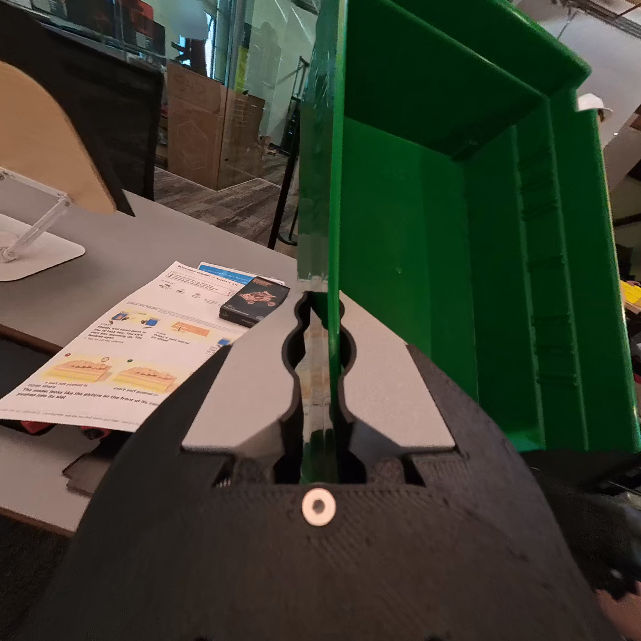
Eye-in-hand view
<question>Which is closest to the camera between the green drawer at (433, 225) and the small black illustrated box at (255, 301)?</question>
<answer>green drawer</answer>
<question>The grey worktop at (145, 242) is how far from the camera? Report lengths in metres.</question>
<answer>0.672</answer>
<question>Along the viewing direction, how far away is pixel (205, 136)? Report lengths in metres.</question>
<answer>2.728</answer>
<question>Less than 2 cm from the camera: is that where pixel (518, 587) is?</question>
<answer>no</answer>
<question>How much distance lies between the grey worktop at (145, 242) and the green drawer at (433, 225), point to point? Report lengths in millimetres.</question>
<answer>698</answer>
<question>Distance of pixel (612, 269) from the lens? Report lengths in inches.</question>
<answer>7.0</answer>
